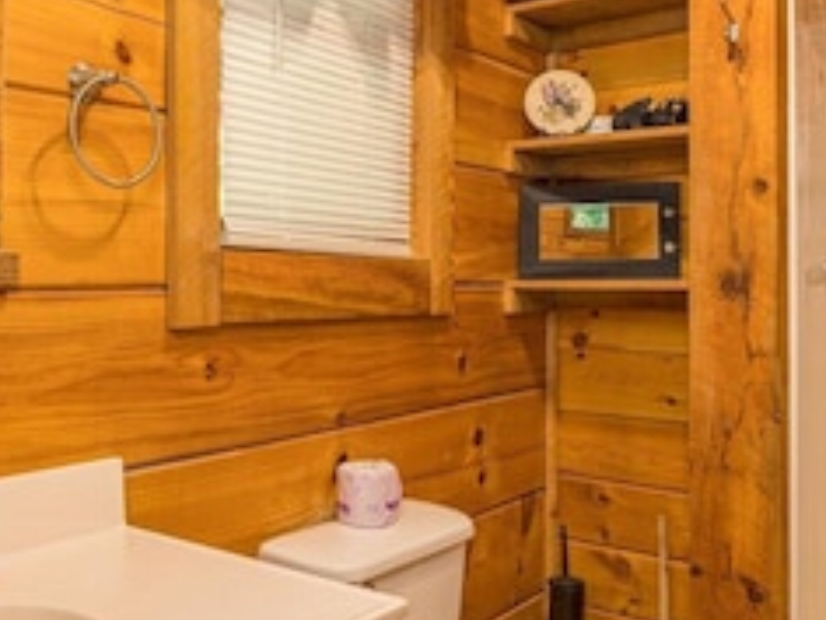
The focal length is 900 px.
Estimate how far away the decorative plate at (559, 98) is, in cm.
232.4
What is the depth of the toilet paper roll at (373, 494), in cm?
172.8
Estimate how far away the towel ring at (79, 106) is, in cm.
136.9
